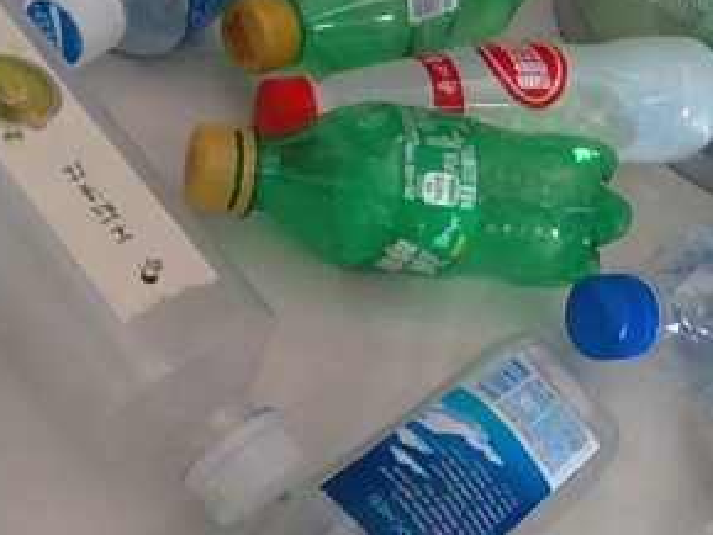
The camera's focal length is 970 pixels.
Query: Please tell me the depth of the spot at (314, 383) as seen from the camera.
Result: Estimated at 0.331 meters.
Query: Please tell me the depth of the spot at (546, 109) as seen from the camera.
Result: Estimated at 0.393 meters.
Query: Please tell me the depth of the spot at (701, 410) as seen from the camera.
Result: Estimated at 0.384 meters.
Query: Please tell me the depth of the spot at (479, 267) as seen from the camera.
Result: Estimated at 0.357 meters.
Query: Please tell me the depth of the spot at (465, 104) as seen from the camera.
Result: Estimated at 0.383 meters.
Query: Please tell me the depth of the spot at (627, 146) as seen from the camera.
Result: Estimated at 0.424 meters.
